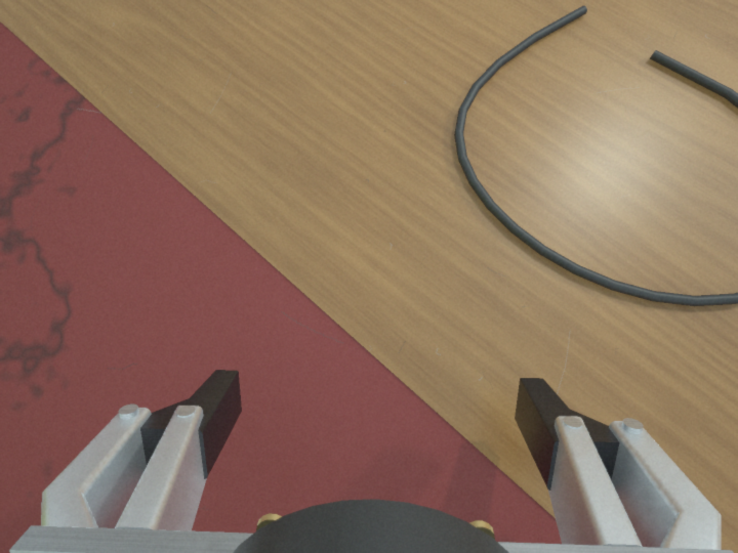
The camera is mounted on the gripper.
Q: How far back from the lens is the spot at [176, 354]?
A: 17.7 cm
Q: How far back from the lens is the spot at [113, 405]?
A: 17.3 cm
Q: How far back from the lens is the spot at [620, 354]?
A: 16.5 cm
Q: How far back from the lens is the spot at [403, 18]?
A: 22.3 cm
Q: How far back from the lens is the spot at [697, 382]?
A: 16.0 cm
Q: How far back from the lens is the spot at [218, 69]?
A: 22.1 cm
